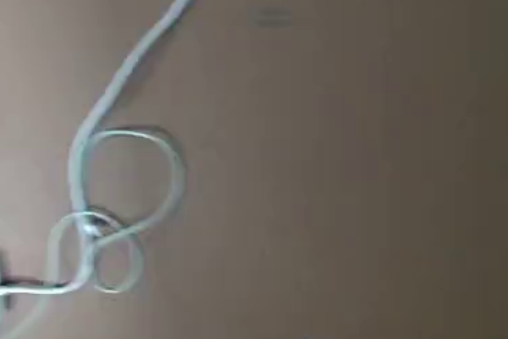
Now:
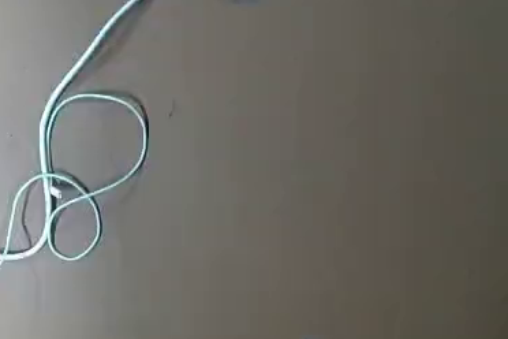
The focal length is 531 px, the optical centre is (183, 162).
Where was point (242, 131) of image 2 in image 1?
[277, 161]
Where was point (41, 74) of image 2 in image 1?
[69, 113]
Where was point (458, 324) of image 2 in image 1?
out of view
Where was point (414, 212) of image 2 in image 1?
[467, 237]
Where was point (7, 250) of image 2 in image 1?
[51, 284]
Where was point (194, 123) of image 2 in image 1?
[227, 154]
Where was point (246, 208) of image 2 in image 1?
[285, 238]
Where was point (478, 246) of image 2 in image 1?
out of view
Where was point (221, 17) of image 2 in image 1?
[249, 43]
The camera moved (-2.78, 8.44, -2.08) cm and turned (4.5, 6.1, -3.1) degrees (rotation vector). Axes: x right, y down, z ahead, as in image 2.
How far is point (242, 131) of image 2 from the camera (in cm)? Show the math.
Match in image 1: (277, 161)
Lens distortion: small
With the camera's turn undone = (277, 161) rotated by (-4.5, -6.1, 3.1) degrees = (219, 206)
Shift in y = 206 - 131 = 75 px
Pixels from centre = 206 - 162 = 44 px
Depth = (focal length · move down - pixels from centre · move ahead) / shift = (531 · 8.44 - 44 · (-2.08)) / 75 = (4481.64 - (-91.52)) / 75 = 4573.16 / 75 = 61.0 cm
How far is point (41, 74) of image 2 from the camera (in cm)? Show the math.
Match in image 1: (69, 113)
Lens distortion: small
With the camera's turn undone = (69, 113) rotated by (-4.5, -6.1, 3.1) degrees = (11, 146)
Shift in y = 146 - 74 = 72 px
Pixels from centre = 146 - 162 = -16 px
Depth = (focal length · move down - pixels from centre · move ahead) / shift = (531 · 8.44 - (-16) · (-2.08)) / 72 = (4481.64 - 33.28) / 72 = 4448.36 / 72 = 61.8 cm
